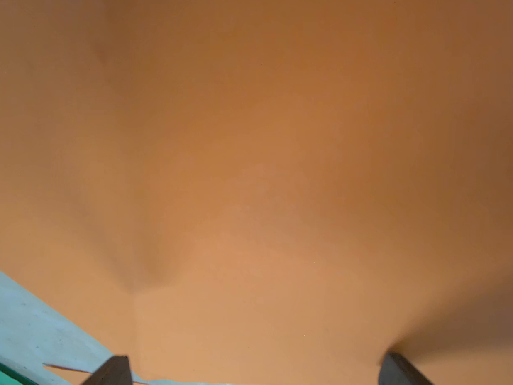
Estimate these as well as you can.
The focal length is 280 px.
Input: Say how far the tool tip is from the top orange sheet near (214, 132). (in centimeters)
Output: Distance is 7.4 centimeters.
